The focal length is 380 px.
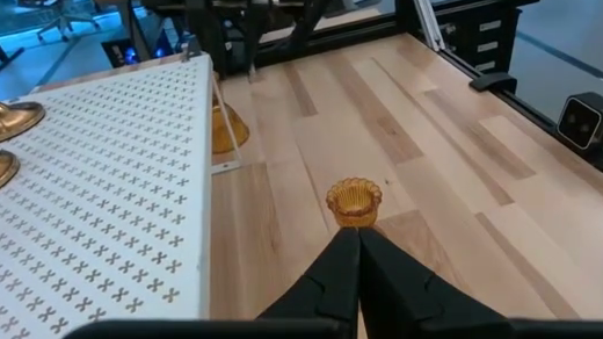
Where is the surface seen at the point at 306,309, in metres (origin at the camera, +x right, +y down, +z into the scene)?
(0.001, 0.023, 0.060)

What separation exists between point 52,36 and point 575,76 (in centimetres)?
484.0

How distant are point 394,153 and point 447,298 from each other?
39.6 centimetres

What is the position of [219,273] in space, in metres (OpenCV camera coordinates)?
(-0.076, 0.098, 0.355)

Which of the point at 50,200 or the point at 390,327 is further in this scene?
the point at 50,200

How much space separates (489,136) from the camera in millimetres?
441

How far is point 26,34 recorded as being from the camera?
4100 mm

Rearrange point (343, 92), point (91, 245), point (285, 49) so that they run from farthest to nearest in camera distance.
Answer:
point (285, 49) → point (343, 92) → point (91, 245)

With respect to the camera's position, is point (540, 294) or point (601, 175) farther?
point (601, 175)

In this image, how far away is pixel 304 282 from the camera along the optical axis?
7.1 centimetres

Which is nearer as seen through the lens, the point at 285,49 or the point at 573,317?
the point at 573,317

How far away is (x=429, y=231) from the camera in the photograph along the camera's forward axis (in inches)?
13.56

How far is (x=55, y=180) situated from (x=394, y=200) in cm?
29.2

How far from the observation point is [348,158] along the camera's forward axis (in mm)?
458

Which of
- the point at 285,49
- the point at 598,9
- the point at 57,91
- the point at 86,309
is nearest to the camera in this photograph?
the point at 86,309

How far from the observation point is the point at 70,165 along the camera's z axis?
0.275 m

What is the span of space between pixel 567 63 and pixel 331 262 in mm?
2837

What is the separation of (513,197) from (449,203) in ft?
0.203

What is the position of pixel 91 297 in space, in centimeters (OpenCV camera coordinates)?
(-9.5, 5.8, 17.4)

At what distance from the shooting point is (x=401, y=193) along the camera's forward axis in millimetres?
392

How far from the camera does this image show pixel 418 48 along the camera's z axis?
688mm

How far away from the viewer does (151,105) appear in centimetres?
33.4

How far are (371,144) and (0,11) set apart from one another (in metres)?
4.981
